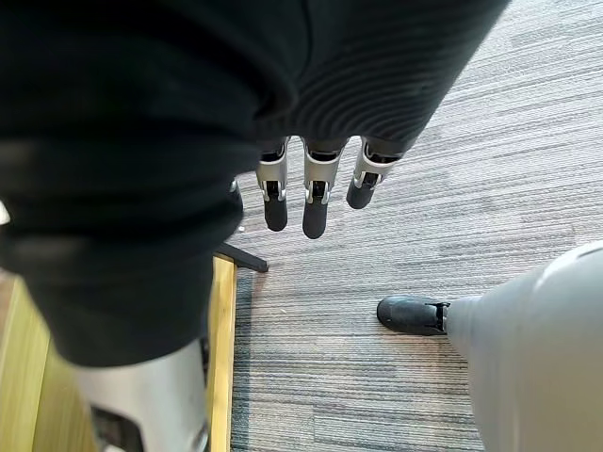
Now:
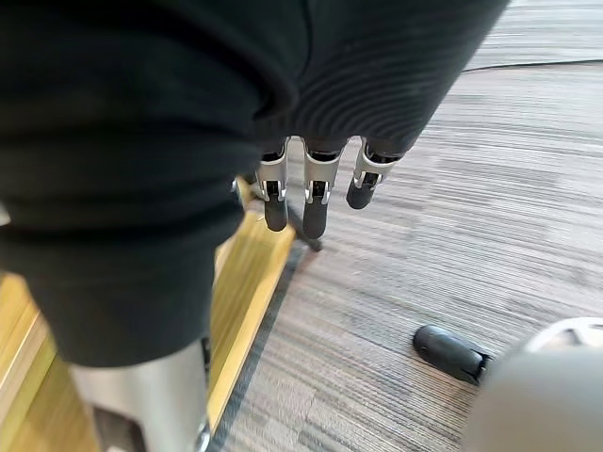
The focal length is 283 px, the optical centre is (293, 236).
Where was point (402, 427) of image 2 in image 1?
[401, 402]
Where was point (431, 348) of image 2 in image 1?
[395, 318]
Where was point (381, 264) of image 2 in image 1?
[325, 260]
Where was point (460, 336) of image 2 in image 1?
[414, 296]
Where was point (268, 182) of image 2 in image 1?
on the gripper
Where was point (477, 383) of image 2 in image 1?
[444, 332]
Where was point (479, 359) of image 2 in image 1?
[435, 310]
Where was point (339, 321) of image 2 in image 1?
[309, 329]
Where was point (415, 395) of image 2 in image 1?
[399, 367]
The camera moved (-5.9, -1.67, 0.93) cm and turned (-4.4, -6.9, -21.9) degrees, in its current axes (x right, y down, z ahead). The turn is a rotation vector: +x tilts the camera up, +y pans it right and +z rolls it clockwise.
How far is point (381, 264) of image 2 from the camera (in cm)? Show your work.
In image 1: (325, 260)
Lens distortion: small
Without the rotation = (325, 260) rotated by (4.4, 6.9, 21.9) degrees = (352, 256)
Disparity in x = 352 - 381 = -29 px
Pixels from centre = 352 - 293 = 59 px
Depth = (focal length * move right - pixels from centre * move ahead) / disparity = (283 * (-5.9) - 59 * 0.93) / (-29) = (-1669.7 - 54.87) / (-29) = -1724.57 / (-29) = 59.5 cm
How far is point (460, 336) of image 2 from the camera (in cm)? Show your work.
In image 1: (414, 296)
Lens distortion: small
Without the rotation = (414, 296) rotated by (4.4, 6.9, 21.9) degrees = (424, 325)
Disparity in x = 424 - 460 = -36 px
Pixels from centre = 424 - 293 = 131 px
Depth = (focal length * move right - pixels from centre * move ahead) / disparity = (283 * (-5.9) - 131 * 0.93) / (-36) = (-1669.7 - 121.83) / (-36) = -1791.53 / (-36) = 49.8 cm
